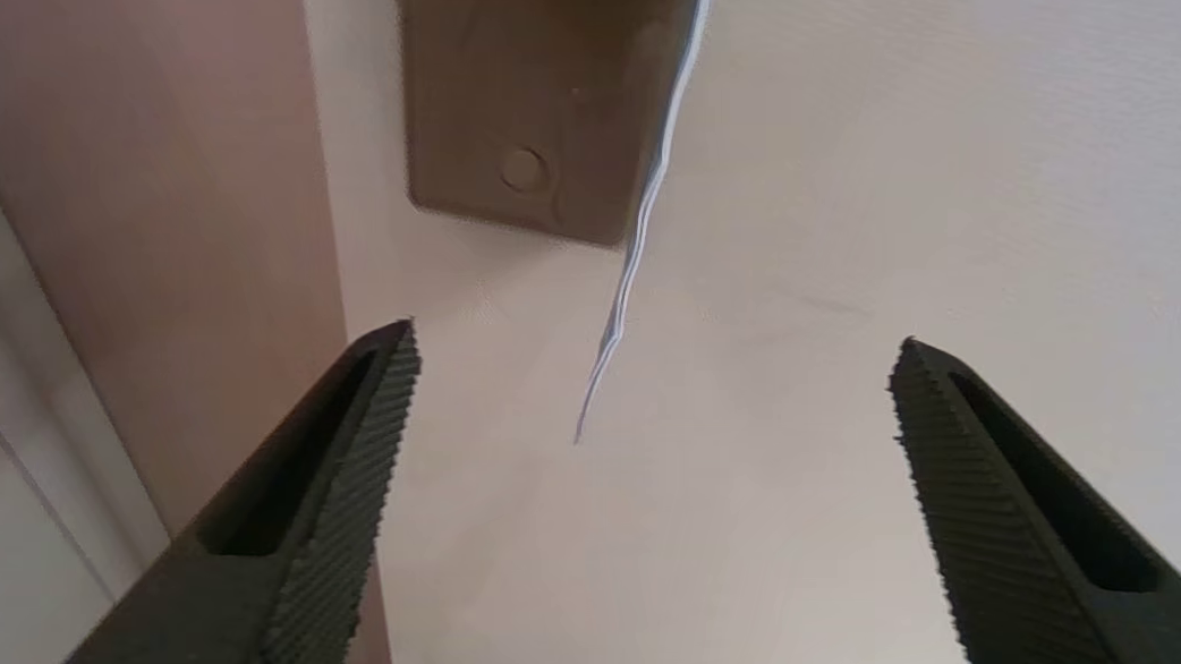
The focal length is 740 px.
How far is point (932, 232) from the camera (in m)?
0.21
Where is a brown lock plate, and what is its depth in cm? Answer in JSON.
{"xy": [542, 57], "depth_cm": 20.3}
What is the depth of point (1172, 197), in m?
0.18
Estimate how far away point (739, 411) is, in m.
0.27
